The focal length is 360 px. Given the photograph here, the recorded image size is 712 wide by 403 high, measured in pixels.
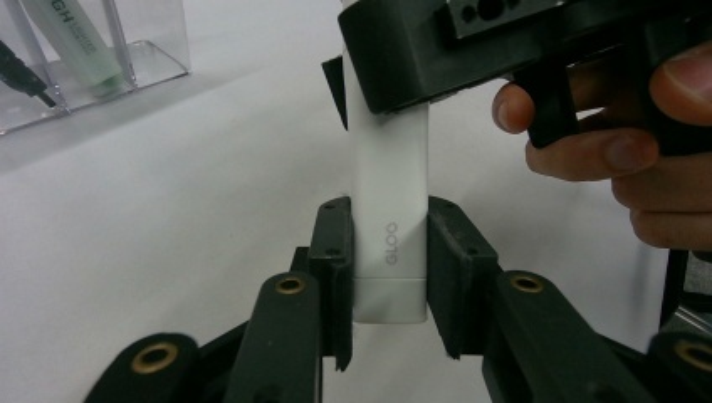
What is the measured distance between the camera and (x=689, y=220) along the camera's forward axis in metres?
0.126

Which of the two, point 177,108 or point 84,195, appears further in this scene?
point 177,108

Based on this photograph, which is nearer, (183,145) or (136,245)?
(136,245)

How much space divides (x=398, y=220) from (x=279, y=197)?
13.1 centimetres

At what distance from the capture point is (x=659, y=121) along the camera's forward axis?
0.384ft

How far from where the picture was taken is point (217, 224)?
7.07 inches

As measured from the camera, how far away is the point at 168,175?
0.194 m

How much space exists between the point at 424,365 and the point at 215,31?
306mm

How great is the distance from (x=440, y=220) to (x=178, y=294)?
0.124m

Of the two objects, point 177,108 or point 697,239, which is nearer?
point 697,239

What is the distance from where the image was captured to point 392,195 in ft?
0.256

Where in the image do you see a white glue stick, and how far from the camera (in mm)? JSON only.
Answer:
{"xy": [390, 220], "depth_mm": 79}

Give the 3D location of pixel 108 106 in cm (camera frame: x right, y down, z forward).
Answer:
(-15.1, -5.8, 22.2)

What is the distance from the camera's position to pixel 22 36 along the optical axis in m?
0.173

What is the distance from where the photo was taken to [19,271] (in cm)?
14.6

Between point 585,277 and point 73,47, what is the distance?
12.08 inches

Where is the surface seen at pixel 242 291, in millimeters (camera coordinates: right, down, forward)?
(-49, 40, 159)

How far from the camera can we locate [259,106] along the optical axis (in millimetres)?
251
